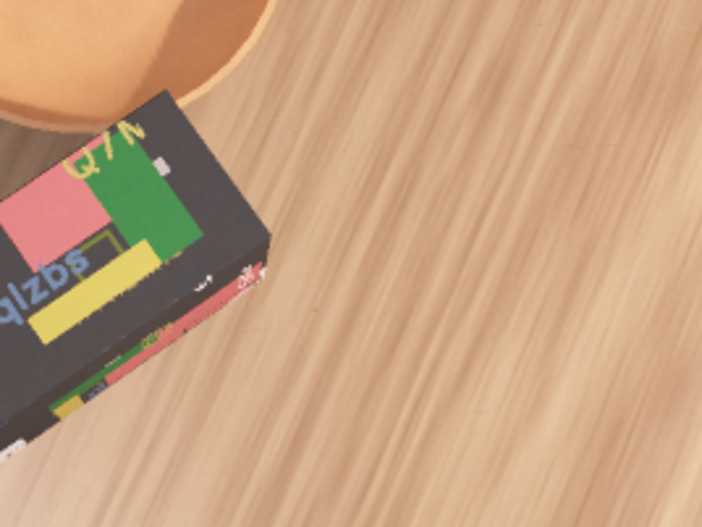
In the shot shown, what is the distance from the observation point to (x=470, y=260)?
66.8cm

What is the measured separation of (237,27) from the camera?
2.140 feet

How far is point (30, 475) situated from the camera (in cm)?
64.1

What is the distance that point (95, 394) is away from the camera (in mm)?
641

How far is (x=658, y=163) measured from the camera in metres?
0.680

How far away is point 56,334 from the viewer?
1.830ft

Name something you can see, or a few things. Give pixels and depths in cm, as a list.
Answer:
- box (35, 305): 55.9 cm
